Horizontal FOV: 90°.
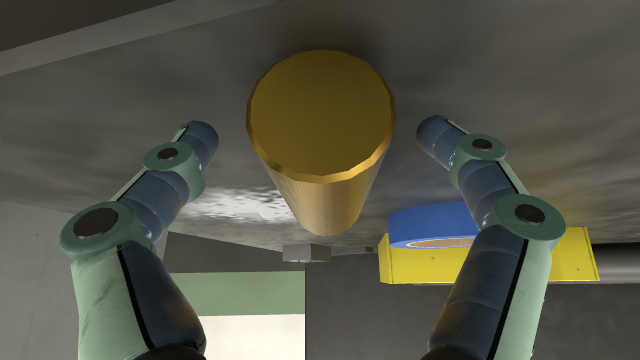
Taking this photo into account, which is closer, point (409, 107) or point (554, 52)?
point (554, 52)

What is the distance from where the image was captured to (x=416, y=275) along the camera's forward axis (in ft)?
1.239

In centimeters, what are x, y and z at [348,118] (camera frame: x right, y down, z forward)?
(0.6, -1.3, 7.0)

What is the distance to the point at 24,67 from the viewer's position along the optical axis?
83 millimetres

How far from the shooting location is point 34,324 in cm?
92.4

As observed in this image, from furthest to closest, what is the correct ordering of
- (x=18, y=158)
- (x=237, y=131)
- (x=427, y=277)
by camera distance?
(x=427, y=277), (x=18, y=158), (x=237, y=131)

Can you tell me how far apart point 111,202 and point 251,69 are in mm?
46

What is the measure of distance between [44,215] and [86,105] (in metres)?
1.222

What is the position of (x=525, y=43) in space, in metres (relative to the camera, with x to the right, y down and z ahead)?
(0.049, -0.033, 0.077)

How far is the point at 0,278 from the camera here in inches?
37.71

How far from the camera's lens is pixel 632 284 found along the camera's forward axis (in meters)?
0.594

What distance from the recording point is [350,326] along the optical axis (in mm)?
712

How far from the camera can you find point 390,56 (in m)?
0.080

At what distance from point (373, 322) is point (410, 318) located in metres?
0.080

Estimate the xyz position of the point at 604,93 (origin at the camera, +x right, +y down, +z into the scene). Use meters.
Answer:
(0.087, -0.027, 0.099)

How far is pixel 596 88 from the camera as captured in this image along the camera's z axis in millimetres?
96

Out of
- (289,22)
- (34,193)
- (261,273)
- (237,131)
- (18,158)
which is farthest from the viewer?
(261,273)

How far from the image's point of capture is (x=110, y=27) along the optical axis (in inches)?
2.88

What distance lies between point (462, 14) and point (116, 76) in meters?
0.087

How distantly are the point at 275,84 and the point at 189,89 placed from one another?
0.034 metres

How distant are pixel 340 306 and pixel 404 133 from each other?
26.73 inches

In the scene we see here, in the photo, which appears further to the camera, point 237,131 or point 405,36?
point 237,131
